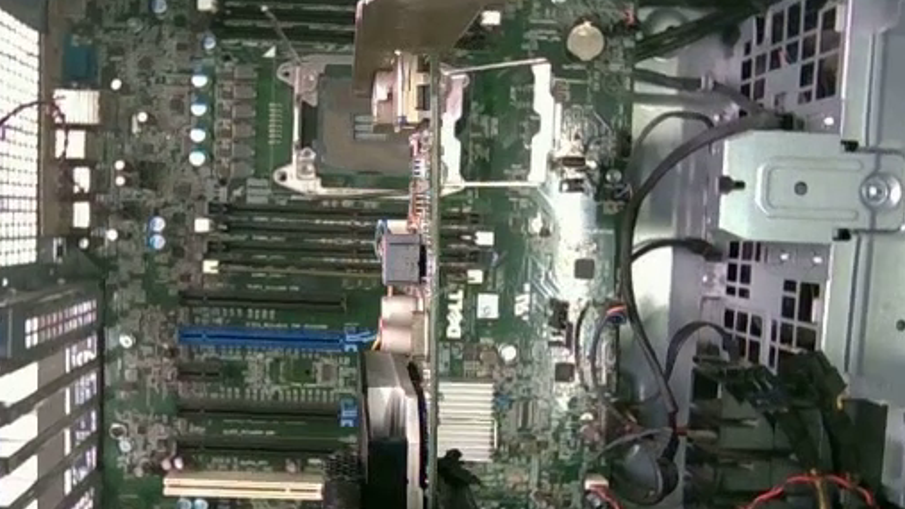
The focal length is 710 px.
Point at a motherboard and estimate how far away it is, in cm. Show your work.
Position in the image: (249, 197)
Opposite edges: (84, 248), (613, 248)
Apparent size = 613 − 84 = 529 px
Real size ≈ 28.8 cm
Depth = focal length × real size / apparent size = 710 × 28.8 / 529 = 38.7 cm
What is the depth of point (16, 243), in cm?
32.5
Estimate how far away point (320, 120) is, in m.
0.38
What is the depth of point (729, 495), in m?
0.32
